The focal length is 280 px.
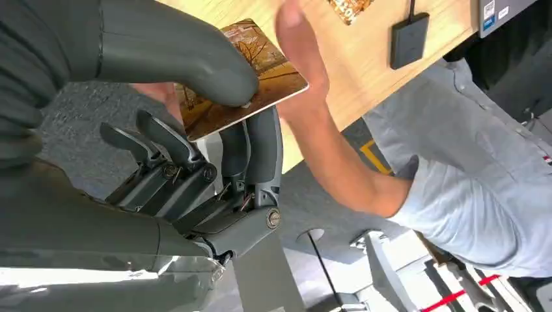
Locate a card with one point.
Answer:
(276, 81)

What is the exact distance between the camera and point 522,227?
0.419 meters

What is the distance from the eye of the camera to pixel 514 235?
413mm

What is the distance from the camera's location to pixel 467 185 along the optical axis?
0.411 m

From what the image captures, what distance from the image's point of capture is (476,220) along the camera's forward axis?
16.11 inches

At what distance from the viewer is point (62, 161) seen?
1278 millimetres

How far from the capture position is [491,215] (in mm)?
412

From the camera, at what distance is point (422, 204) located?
39.9cm
